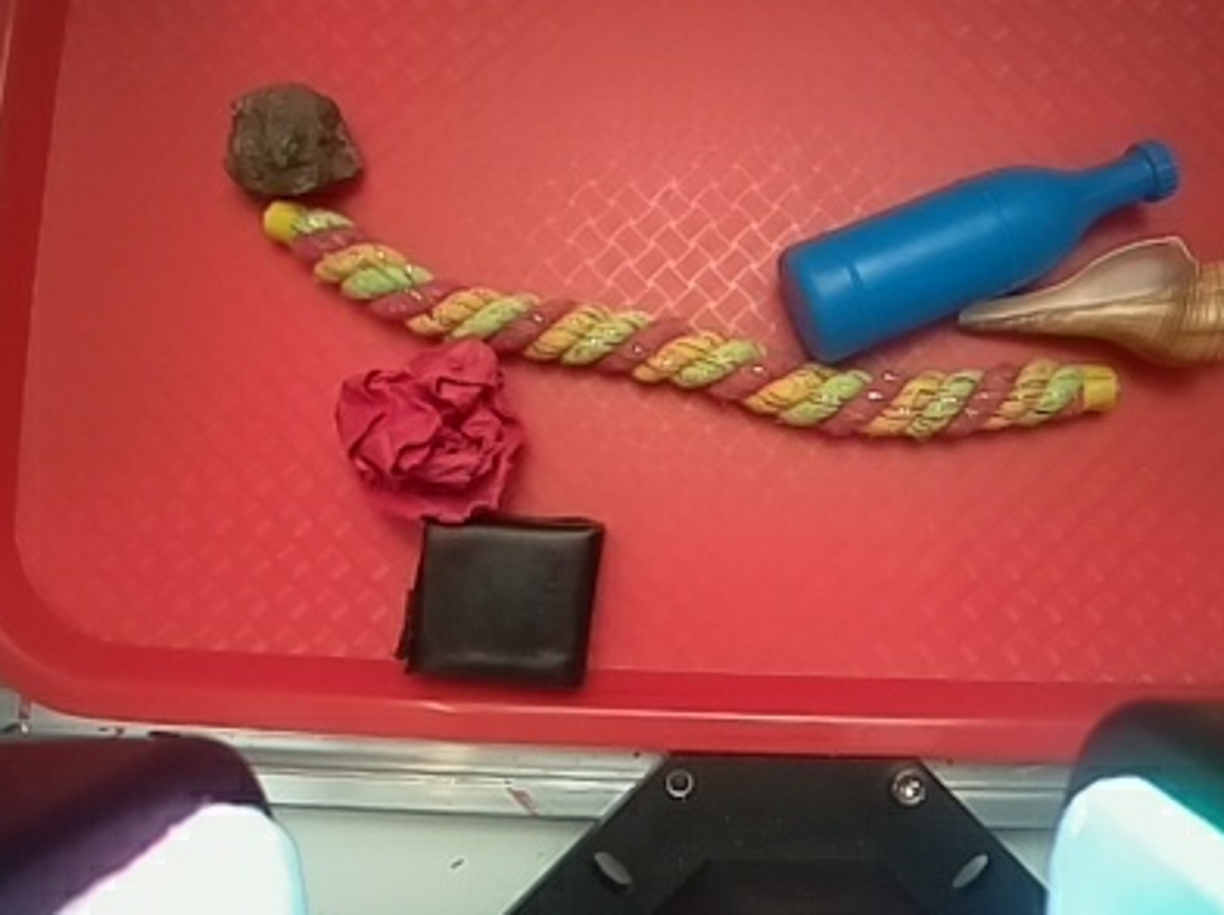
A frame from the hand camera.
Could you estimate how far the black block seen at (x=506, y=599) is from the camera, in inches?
10.5 inches
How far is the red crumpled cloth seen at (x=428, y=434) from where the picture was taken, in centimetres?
27.8 centimetres
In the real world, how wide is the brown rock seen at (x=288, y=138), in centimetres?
3.7 centimetres
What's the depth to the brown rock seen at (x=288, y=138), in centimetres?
29.4 centimetres
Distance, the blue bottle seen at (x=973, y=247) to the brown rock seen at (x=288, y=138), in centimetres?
19.5 centimetres
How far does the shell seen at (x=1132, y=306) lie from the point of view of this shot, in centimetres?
27.9 centimetres
